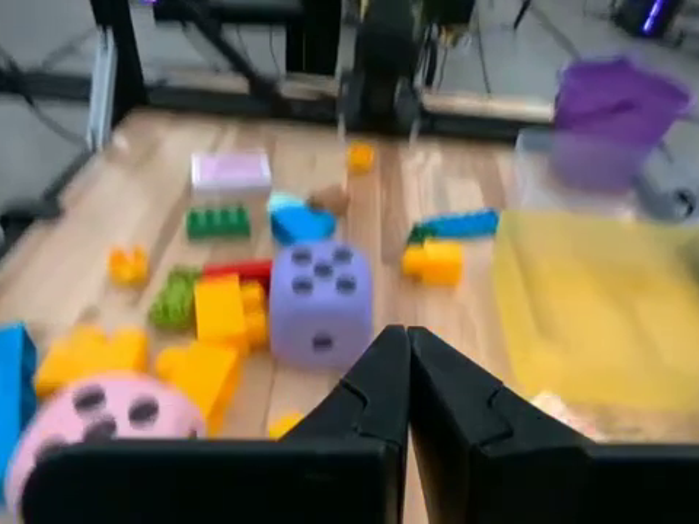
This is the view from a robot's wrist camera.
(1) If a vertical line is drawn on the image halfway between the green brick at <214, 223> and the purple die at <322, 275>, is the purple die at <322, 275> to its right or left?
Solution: right
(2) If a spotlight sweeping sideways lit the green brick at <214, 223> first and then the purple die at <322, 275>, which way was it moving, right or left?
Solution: right
